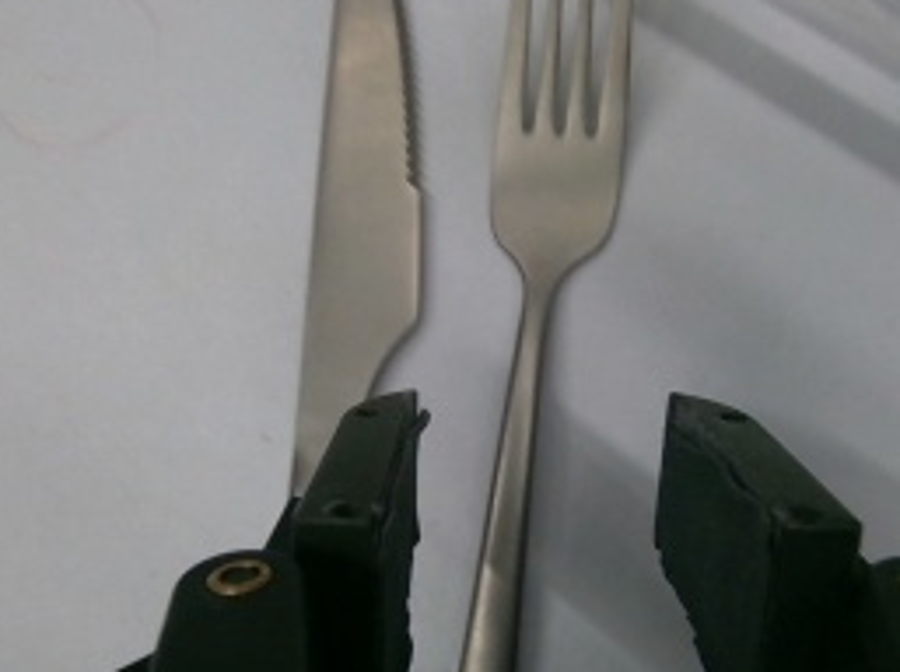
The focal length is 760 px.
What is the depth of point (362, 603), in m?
0.07
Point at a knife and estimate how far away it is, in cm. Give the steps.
Pixel: (365, 232)
Edges: (313, 233), (417, 242)
Size in the image = √((417 - 313)² + (242 - 233)²) = 104 px
Real size ≈ 2.1 cm
Depth = focal length · real size / size in the image = 760 · 2.1 / 104 = 15.3 cm
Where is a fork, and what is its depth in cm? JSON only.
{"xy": [562, 138], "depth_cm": 14.2}
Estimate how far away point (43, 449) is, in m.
0.15
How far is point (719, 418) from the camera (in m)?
0.09
